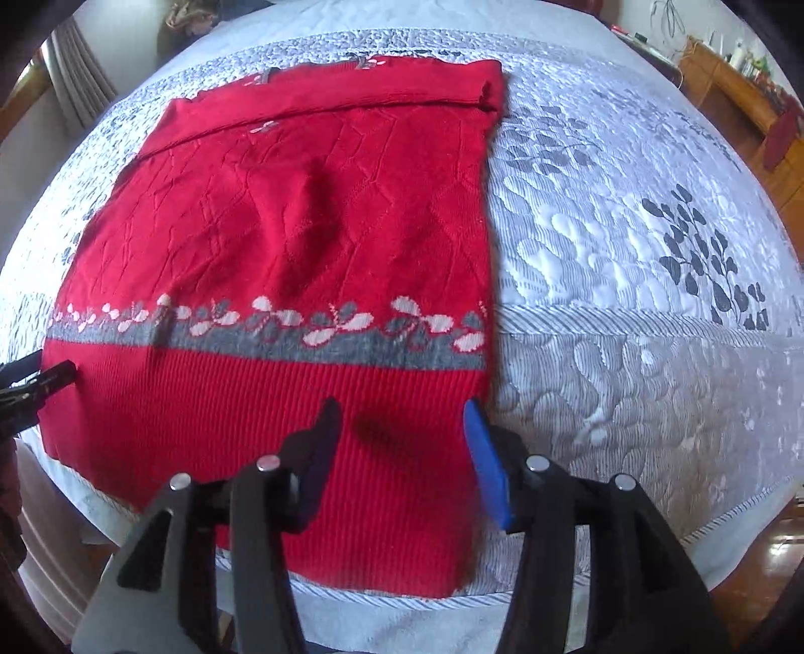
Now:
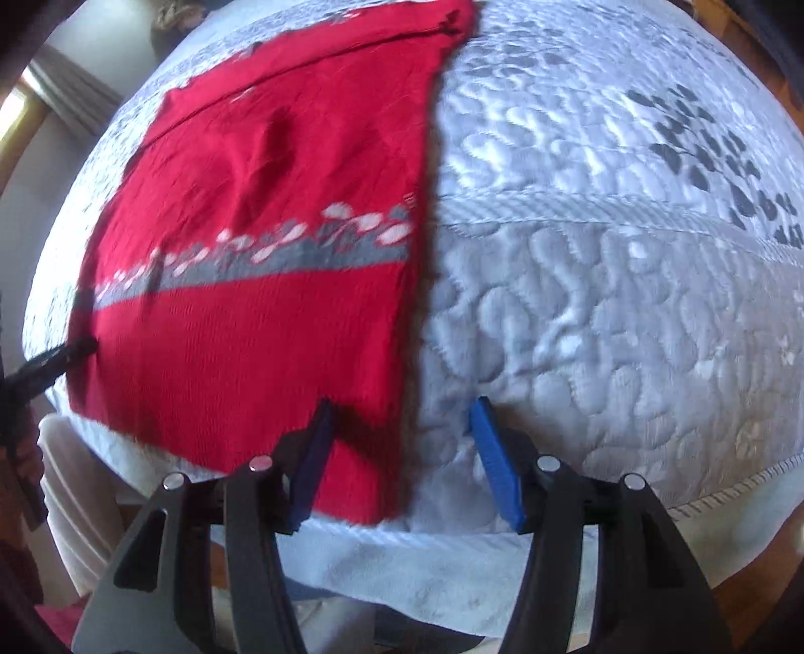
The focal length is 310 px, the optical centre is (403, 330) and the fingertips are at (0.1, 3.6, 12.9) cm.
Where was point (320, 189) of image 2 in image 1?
[383, 274]
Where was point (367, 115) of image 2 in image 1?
[422, 195]
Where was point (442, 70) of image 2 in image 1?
[487, 156]
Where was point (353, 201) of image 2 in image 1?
[421, 296]
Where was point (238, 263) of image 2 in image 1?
[286, 342]
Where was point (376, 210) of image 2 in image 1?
[448, 311]
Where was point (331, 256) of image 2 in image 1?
[404, 354]
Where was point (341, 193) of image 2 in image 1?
[409, 285]
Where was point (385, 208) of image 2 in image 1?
[458, 312]
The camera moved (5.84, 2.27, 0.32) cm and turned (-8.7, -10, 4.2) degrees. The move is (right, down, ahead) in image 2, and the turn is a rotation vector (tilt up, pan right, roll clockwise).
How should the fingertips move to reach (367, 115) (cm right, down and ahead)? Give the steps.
Same point in image 1: (422, 195)
Lens distortion: too large to triangulate
Estimated depth ≈ 16.2 cm
Right of the camera ≈ -2.3 cm
Down from the camera ≈ -13.7 cm
From the fingertips = (right, down, depth) - fingertips = (-2.3, -13.7, 16.2) - (0.1, 3.6, 12.9) = (-2.4, -17.3, 3.3) cm
If I closed now, would that point be between the fingertips? no
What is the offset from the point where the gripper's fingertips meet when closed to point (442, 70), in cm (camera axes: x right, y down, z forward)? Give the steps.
Same point in image 1: (487, 156)
Lens distortion: noticeable, but triangulation still works here
Without the rotation = (487, 156) rotated by (8.7, 10, -4.2) degrees = (544, 63)
Shift in x = 544 - 442 = 102 px
Pixels from centre = 544 - 403 = 141 px
Depth = (focal length * move right - pixels from centre * move ahead) / shift = (310 * 5.84 - 141 * 0.32) / 102 = (1810.4 - 45.12) / 102 = 1765.28 / 102 = 17.3 cm
Right of the camera ≈ 3.0 cm
Down from the camera ≈ -19.9 cm
From the fingertips = (right, down, depth) - fingertips = (3.0, -19.9, 17.3) - (0.1, 3.6, 12.9) = (2.9, -23.5, 4.4) cm
If I closed now, would that point be between the fingertips? no
